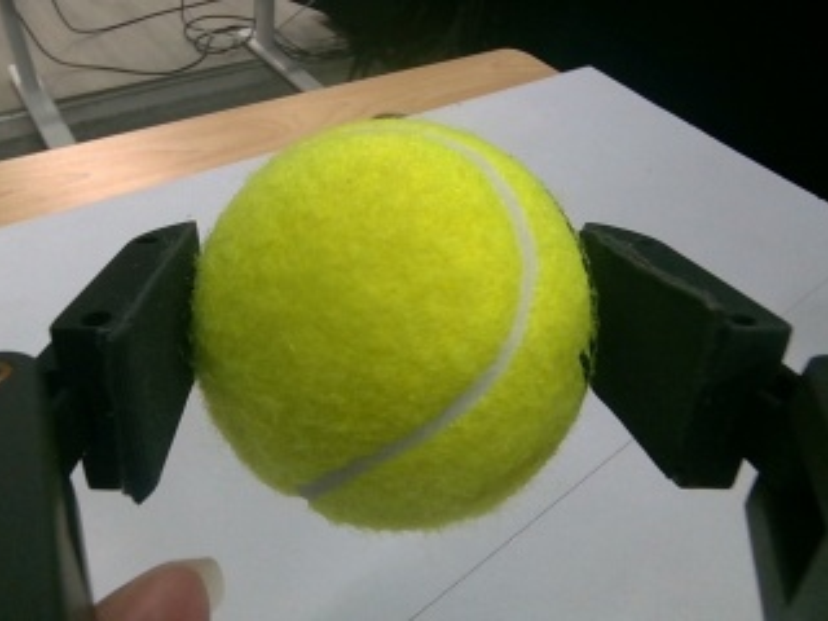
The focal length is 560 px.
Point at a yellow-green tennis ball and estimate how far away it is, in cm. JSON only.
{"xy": [394, 296], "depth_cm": 7.9}
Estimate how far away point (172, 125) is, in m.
0.465
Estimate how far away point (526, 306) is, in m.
0.081
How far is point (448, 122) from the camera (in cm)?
48.1
